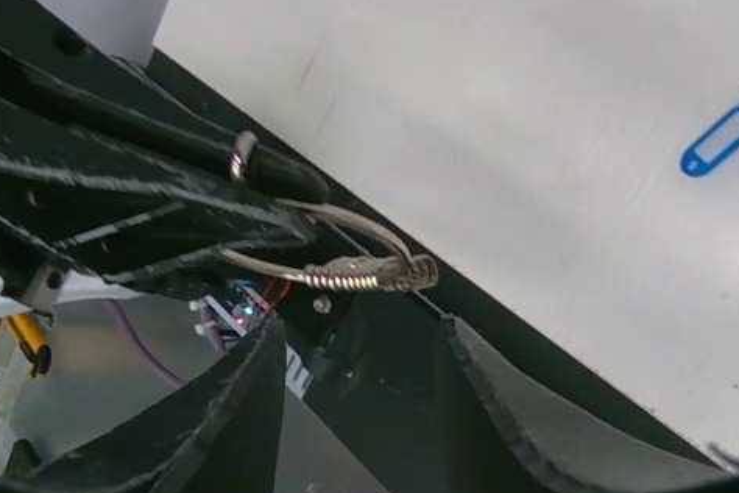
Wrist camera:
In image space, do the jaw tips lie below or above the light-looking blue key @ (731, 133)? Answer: In the picture, the jaw tips are below the light-looking blue key @ (731, 133).
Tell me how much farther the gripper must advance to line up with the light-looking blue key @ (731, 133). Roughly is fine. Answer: It's 20 centimeters.
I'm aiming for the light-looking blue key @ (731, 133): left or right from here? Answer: I'd say right.
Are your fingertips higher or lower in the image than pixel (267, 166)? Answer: In the image, the fingertips appear lower than pixel (267, 166).
